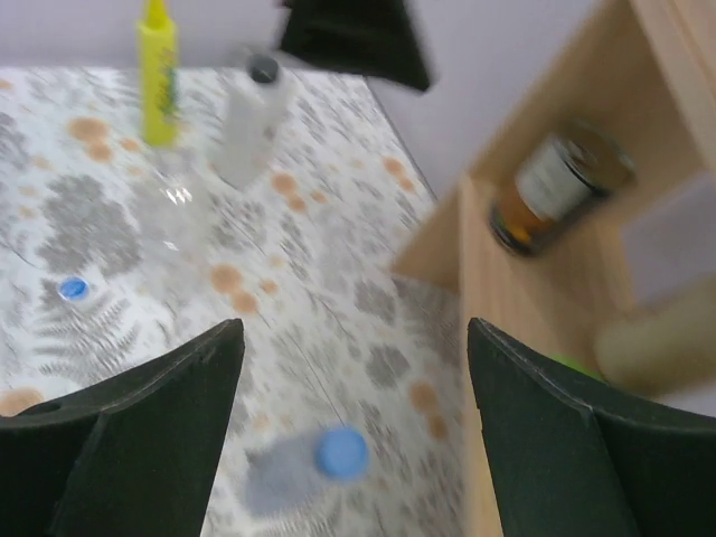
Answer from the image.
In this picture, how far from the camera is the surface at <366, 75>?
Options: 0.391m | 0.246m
0.246m
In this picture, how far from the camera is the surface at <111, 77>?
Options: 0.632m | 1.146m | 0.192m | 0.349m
0.632m
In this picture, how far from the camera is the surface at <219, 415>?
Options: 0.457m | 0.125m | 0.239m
0.125m
